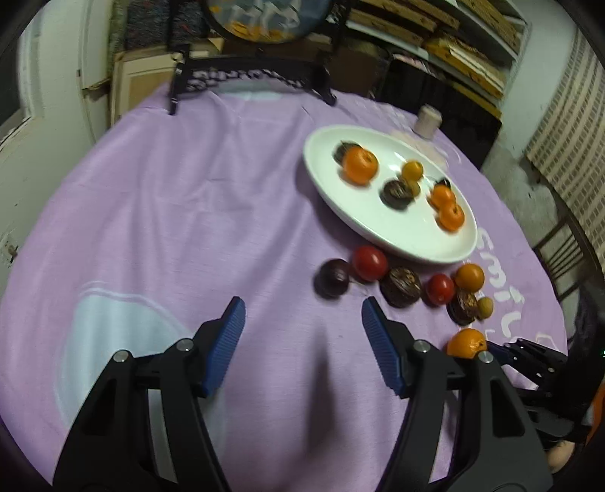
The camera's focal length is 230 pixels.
Q: Let me know the depth of point x=244, y=98. (in cm)
A: 42.8 cm.
Q: Checking: how far is point x=312, y=94 from my camera right now, in cm?
A: 53.9 cm.
Q: Point x=227, y=348 is it farther from camera than point x=478, y=159?
A: No.
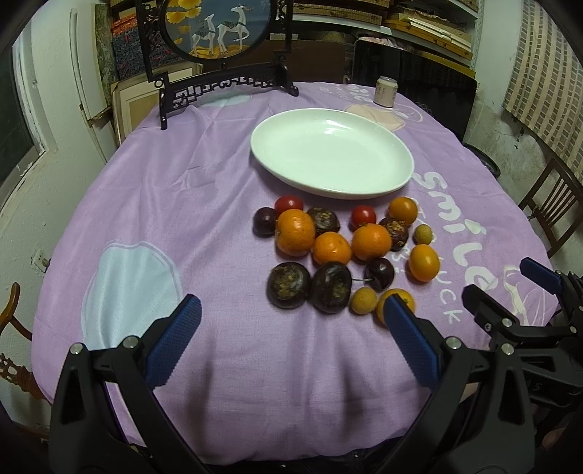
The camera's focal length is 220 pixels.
Q: Let me know the depth of point x=363, y=407. (in cm)
A: 13.1 cm.
Q: Checking: how far is point x=457, y=135 from my camera right now, in cm?
A: 121.4 cm.
Q: Point x=430, y=223 is it farther from camera than point x=222, y=155?
A: No.
